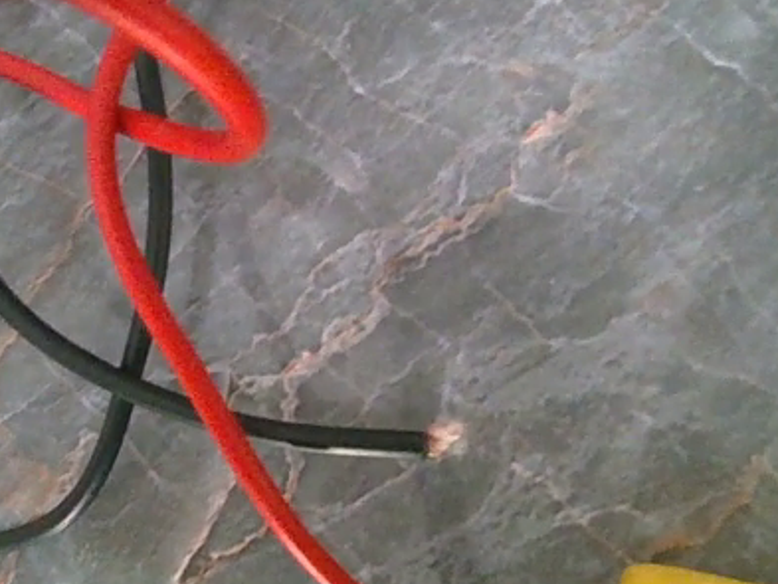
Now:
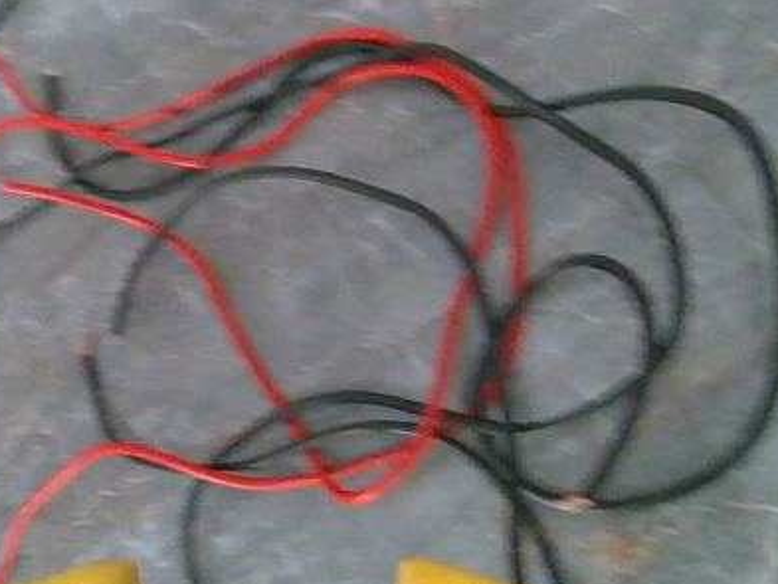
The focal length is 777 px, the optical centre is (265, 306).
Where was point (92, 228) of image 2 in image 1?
out of view
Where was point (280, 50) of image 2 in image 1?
out of view
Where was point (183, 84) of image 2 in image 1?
out of view
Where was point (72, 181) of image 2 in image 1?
out of view
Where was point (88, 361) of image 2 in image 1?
out of view
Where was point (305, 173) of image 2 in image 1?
out of view
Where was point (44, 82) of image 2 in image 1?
out of view
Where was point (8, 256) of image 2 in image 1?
out of view
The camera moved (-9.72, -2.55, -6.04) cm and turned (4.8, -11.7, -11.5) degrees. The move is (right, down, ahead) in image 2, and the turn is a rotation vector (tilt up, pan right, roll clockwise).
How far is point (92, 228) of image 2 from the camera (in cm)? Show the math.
Match in image 1: out of view, so can't triangulate
Estimated depth ≈ 26.3 cm
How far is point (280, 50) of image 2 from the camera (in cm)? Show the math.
Match in image 1: out of view, so can't triangulate
Estimated depth ≈ 23.8 cm
